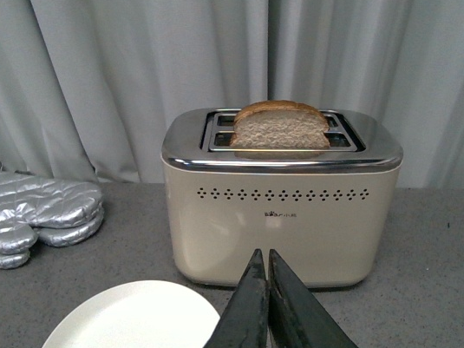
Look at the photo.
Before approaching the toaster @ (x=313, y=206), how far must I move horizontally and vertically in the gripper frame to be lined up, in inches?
3.1 in right, 5.1 in down
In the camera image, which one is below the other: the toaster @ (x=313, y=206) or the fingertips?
the fingertips
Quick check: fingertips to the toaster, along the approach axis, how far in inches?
8.5 in
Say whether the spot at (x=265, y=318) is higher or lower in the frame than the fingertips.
lower
